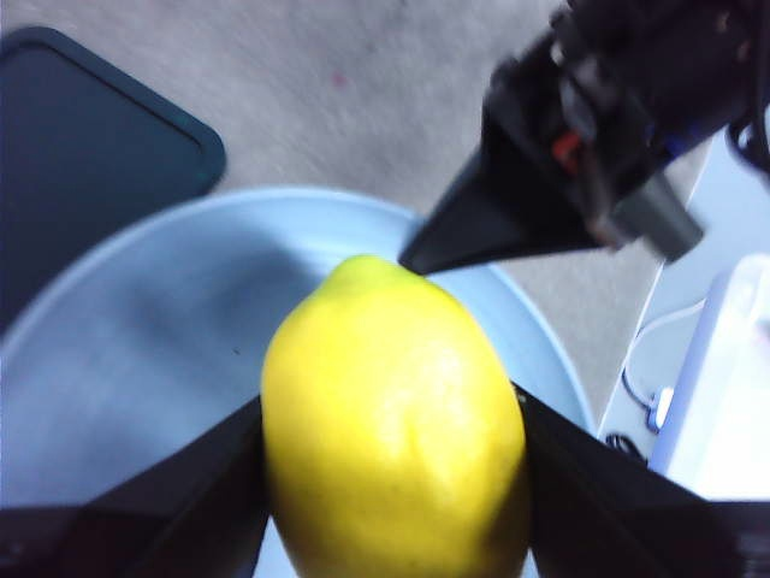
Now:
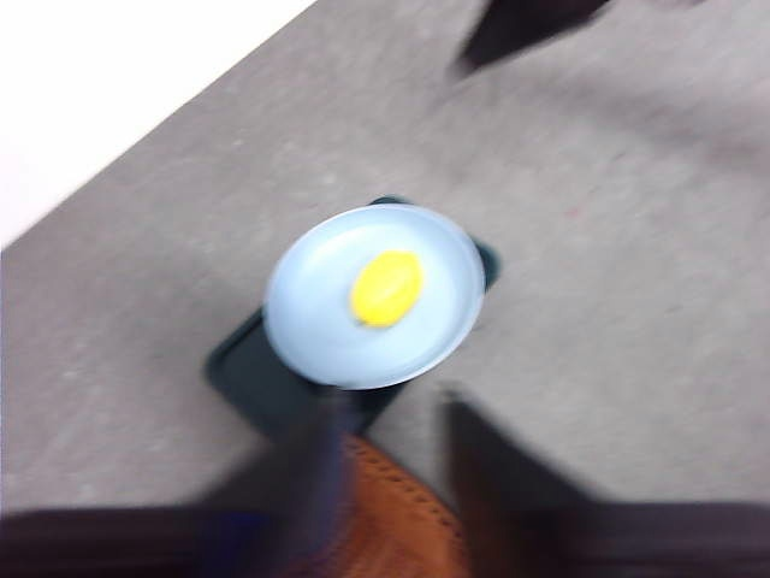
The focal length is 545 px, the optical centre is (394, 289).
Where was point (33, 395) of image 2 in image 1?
out of view
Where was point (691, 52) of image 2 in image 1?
out of view
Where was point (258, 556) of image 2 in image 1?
on the gripper
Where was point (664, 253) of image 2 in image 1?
[458, 144]
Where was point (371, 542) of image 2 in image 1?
out of view
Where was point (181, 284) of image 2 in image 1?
out of view
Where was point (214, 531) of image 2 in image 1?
on the gripper
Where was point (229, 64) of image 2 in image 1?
out of view
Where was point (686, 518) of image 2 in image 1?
on the gripper
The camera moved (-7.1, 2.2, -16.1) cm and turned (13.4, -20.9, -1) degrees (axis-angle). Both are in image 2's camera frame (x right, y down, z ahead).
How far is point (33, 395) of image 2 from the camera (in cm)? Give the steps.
In image 1: out of view, so can't triangulate
Estimated depth ≈ 54.0 cm
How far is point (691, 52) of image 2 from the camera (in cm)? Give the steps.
In image 1: out of view, so can't triangulate
Estimated depth ≈ 64.8 cm
